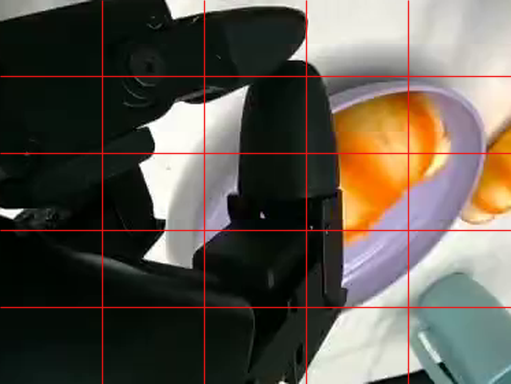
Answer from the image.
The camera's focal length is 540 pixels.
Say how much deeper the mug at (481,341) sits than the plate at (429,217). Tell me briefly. Close to 7.0cm.
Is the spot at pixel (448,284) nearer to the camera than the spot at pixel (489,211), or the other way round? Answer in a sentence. The spot at pixel (489,211) is closer.
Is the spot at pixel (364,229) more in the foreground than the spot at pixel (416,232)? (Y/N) Y
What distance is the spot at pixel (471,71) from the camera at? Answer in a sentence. It's 31.4cm away.
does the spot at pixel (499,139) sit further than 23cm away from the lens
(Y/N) Y
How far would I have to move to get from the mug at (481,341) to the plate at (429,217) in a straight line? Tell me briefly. 14.4cm
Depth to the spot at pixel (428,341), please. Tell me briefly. Looks like 48.5cm.
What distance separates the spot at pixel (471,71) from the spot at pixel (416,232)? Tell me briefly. 11.9cm
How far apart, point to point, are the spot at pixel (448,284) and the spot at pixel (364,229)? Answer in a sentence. They're about 24.0cm apart.
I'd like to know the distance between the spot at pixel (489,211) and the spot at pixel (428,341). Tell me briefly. roughly 16.4cm
